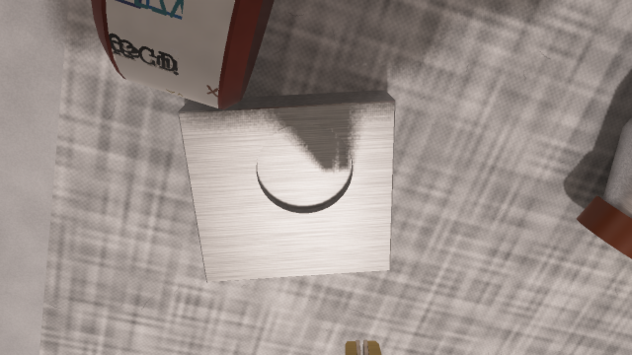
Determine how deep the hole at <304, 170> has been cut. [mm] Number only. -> 4
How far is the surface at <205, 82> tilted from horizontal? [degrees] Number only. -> 44
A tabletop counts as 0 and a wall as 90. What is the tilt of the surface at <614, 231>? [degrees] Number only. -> 50
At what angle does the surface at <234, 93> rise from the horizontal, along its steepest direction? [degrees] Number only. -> 67
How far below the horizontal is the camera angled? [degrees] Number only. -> 67
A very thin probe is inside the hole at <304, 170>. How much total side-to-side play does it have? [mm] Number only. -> 38
